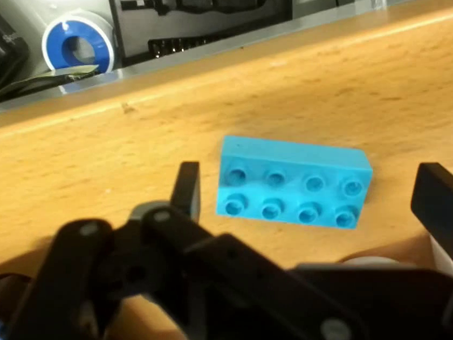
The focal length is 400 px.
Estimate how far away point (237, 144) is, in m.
0.179
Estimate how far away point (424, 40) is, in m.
0.160
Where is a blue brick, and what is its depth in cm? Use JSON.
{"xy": [293, 183], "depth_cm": 17.7}
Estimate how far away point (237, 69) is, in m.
0.171
